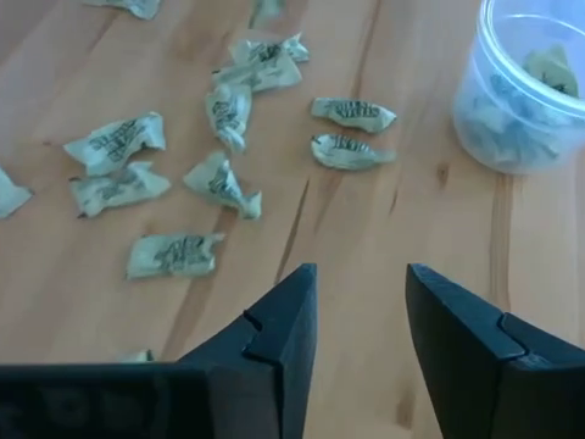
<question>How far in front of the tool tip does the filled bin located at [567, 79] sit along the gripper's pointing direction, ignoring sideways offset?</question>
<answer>Approx. 15.3 cm.</answer>
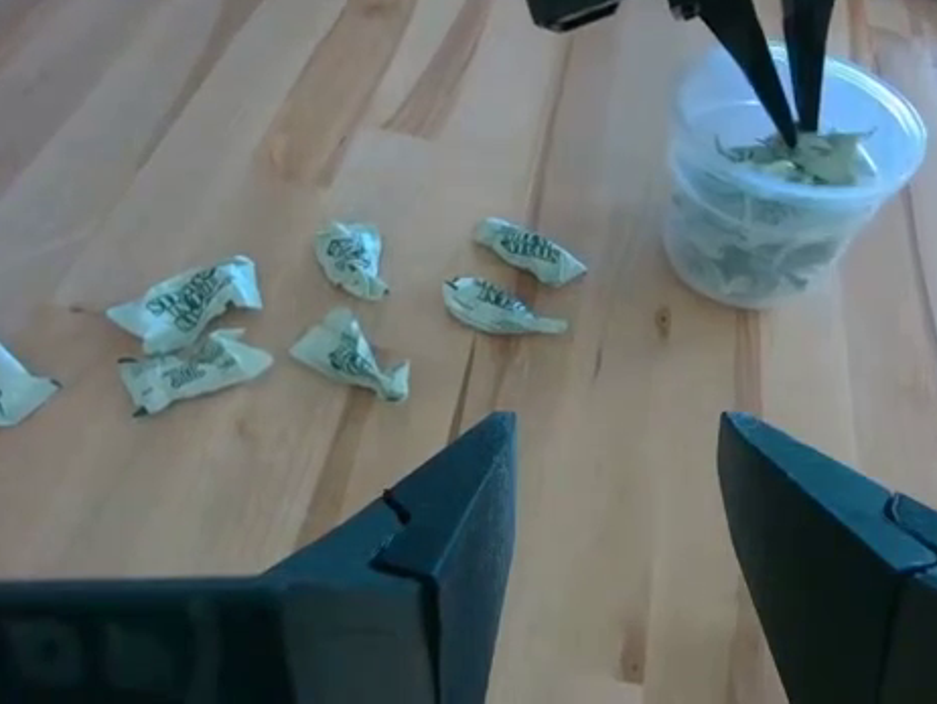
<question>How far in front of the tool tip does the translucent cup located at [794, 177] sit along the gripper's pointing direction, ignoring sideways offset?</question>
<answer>Approx. 16.6 cm.</answer>
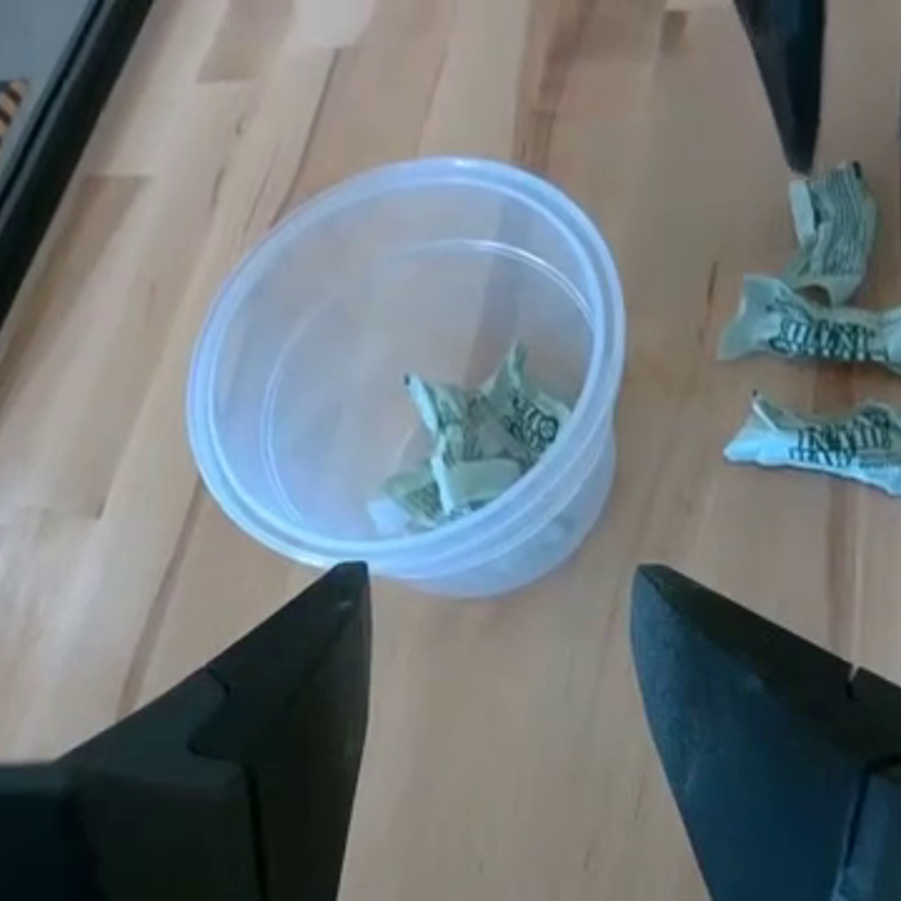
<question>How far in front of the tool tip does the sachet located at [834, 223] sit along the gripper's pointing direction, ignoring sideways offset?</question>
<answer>Approx. 15.5 cm.</answer>
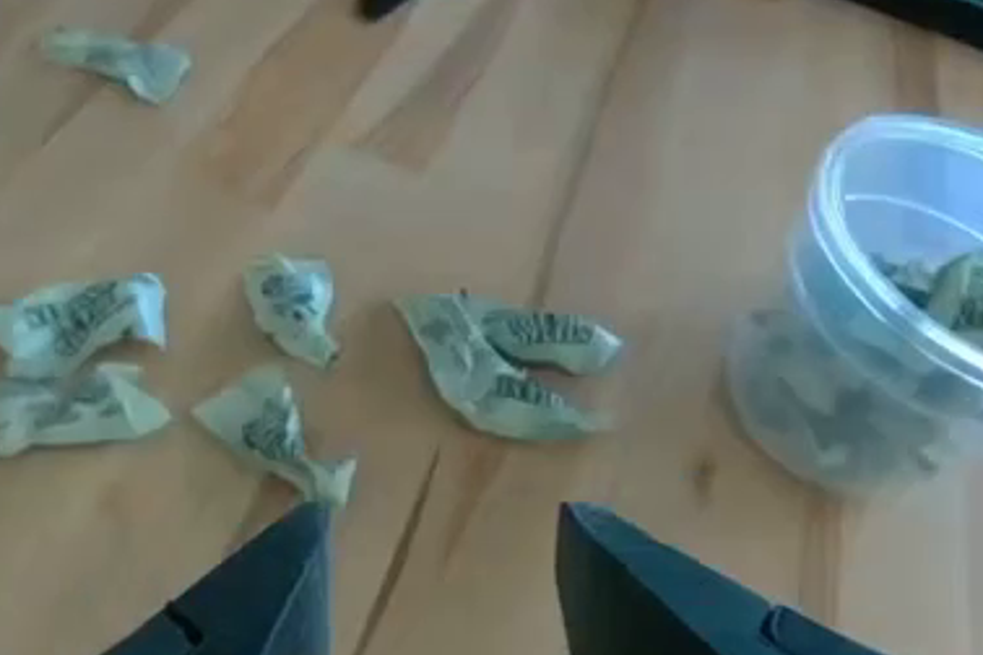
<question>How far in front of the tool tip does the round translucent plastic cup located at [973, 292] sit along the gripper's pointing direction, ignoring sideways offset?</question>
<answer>Approx. 12.4 cm.</answer>
